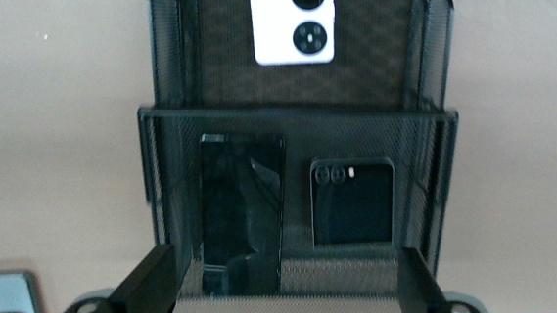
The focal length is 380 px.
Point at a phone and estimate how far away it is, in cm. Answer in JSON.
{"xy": [350, 190], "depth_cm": 32.0}
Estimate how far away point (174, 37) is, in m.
0.345
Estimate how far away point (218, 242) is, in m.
0.339
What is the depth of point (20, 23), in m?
0.411
